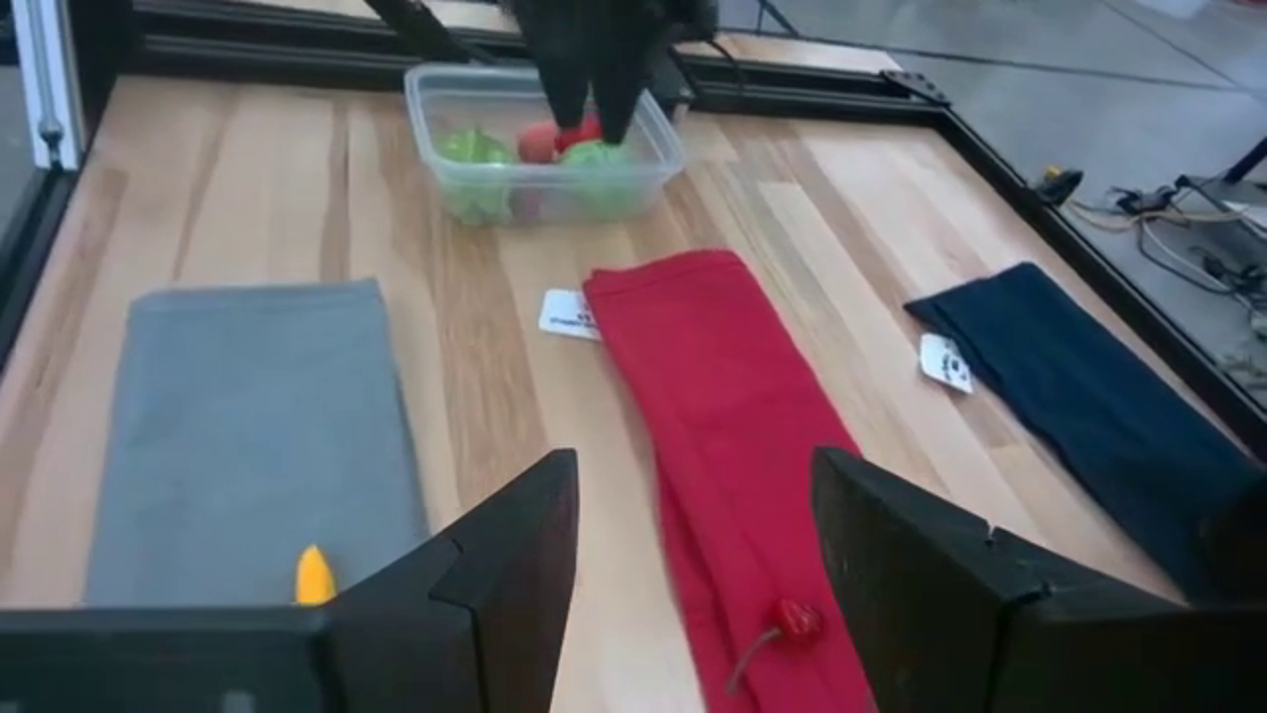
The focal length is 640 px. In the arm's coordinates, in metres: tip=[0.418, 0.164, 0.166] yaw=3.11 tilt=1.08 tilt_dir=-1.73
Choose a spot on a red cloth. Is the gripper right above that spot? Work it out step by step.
Red cloth: at (709, 363)
Spot straight below the gripper: (551, 709)
Gap right in the image ≈ 0.075 m
Gap up in the image ≈ 0.181 m
Image right, in the arm's axes = (cos(yaw), sin(yaw)) = (cos(3.11), sin(3.11)) = (-1.000, 0.032)
Image up, in the arm's axes = (-sin(yaw), cos(yaw)) = (-0.032, -1.000)
Move = gap right × image right + gap up × image up = 0.075 × (-1.000, 0.032) + 0.181 × (-0.032, -1.000) = (-0.081, -0.179) m
Target = tip + move = (0.418, 0.164) + (-0.081, -0.179) = (0.337, -0.015) m
Length of the move = √((-0.081)² + (-0.179)²) = 0.196 m
Lined up (within 0.02 m)? 0.196 ≥ 0.02, so no
